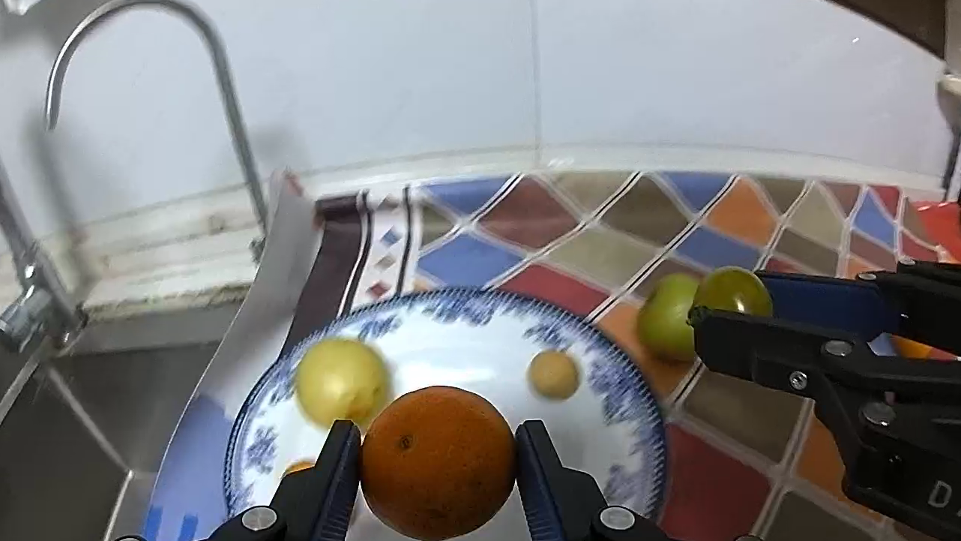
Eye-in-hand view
What is the distance between the camera and the blue-and-white plate?
It's roughly 0.21 m from the lens.
is the small tan fruit seen at (x=553, y=374) thinner than 0.07 m across
Reply YES or NO.
YES
What's the length of the vector from the blue-and-white plate seen at (x=630, y=406) to the small tan fruit seen at (x=553, y=374)?
That's roughly 0.04 m.
Camera distance of the yellow fruit seen at (x=343, y=380)?
0.21 m from the camera.
